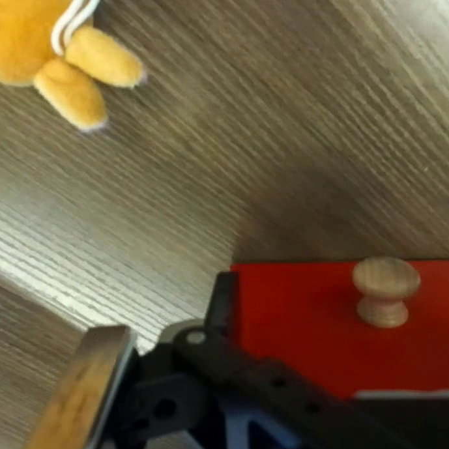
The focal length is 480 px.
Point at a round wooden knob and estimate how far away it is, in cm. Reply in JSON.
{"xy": [385, 277], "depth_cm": 17.2}
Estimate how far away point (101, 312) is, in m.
0.230
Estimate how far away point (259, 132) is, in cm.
19.5
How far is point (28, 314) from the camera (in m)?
0.228
